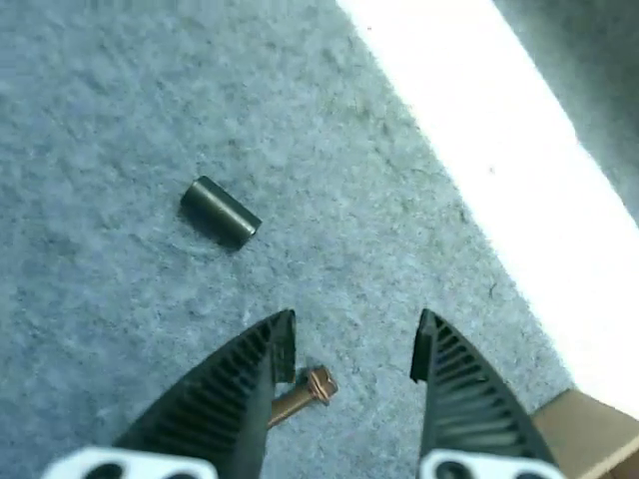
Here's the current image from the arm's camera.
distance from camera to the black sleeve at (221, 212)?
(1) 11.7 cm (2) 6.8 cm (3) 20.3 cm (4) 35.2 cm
3
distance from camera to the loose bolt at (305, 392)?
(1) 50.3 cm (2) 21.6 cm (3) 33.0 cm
2
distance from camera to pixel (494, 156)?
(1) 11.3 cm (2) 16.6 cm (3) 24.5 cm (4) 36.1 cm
3
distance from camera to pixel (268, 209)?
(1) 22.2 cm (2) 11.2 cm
1
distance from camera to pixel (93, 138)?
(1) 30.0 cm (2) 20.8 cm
2
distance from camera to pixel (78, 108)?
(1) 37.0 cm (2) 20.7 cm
2
